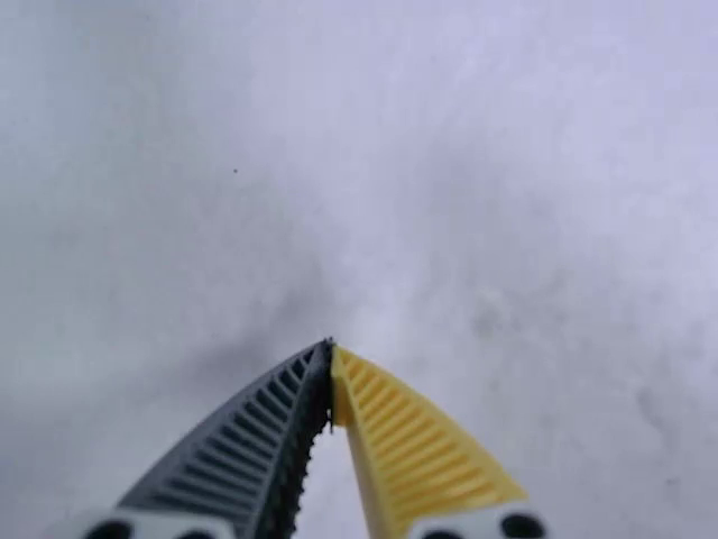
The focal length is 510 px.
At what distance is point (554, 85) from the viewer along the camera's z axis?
0.14m

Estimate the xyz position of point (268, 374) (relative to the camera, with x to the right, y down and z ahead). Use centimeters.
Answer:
(-2.0, 2.2, 11.0)

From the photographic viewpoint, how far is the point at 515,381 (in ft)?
0.45

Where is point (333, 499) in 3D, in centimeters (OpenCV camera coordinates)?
(-0.7, 6.0, 13.3)

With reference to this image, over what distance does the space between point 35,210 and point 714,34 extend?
7.73 inches

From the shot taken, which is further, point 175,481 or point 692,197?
point 692,197

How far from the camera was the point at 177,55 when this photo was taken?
13.7 centimetres

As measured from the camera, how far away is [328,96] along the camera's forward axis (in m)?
0.14

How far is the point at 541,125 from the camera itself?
0.14m

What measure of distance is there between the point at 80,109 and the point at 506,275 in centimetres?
12.2

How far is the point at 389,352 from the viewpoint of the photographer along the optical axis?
136 millimetres

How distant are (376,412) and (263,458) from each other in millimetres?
25

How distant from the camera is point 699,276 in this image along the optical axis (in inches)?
5.61

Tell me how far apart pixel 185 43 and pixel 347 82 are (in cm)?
4.4

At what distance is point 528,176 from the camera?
14.1 centimetres

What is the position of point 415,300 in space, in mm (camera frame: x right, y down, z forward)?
(15, 8, 137)

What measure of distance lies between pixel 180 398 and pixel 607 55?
151 millimetres

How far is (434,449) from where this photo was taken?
0.301 ft

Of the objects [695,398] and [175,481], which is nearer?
[175,481]

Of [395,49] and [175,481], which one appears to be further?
[395,49]

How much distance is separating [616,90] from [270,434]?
131 millimetres
